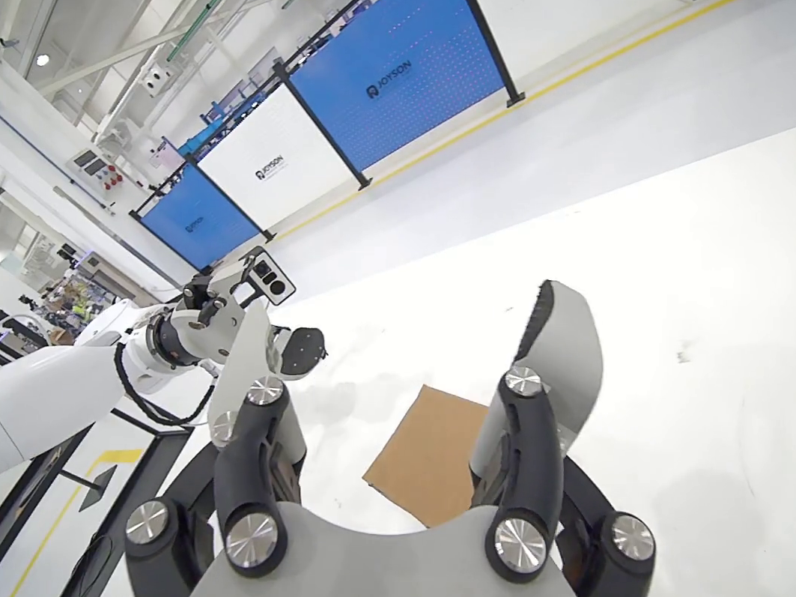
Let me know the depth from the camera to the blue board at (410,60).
approx. 2334 millimeters
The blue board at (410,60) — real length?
approx. 1230 millimeters
